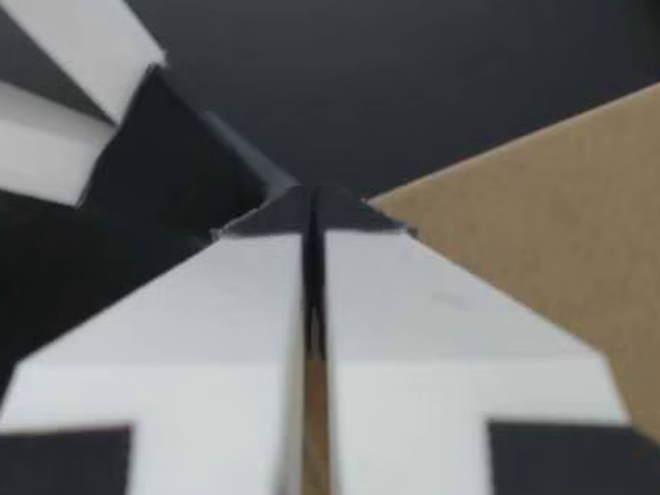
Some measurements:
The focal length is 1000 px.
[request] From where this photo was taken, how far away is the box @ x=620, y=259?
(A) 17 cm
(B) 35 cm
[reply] A
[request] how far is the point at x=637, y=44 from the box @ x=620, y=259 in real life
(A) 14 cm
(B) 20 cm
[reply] A
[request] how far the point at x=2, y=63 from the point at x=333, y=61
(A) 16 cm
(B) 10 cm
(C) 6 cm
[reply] B
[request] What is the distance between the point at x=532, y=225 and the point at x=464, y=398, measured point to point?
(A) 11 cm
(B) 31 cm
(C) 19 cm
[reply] A
